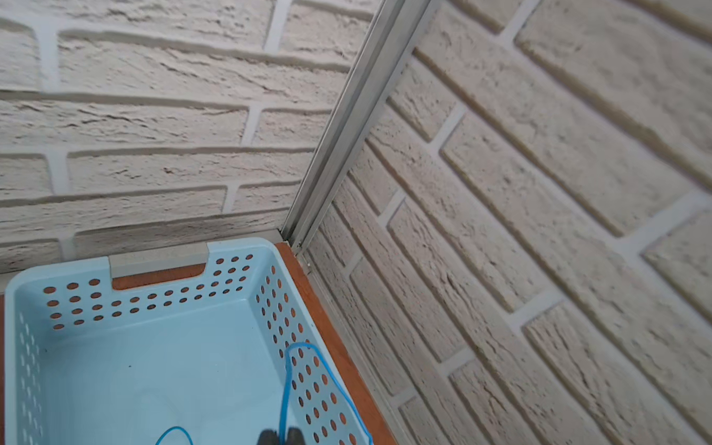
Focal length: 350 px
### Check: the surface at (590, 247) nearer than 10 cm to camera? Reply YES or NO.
NO

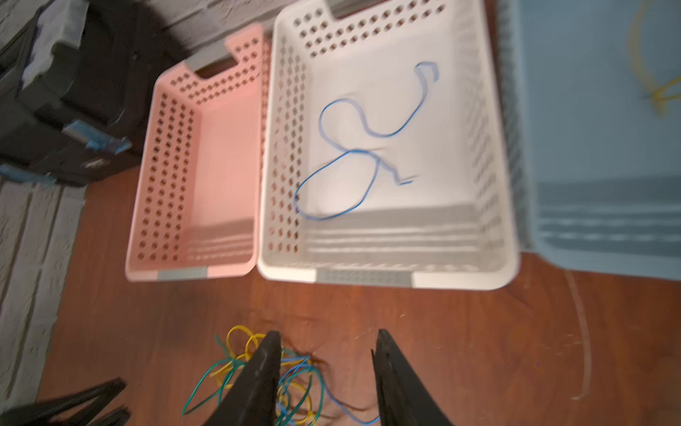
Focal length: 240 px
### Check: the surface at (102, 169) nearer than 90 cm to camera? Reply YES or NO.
YES

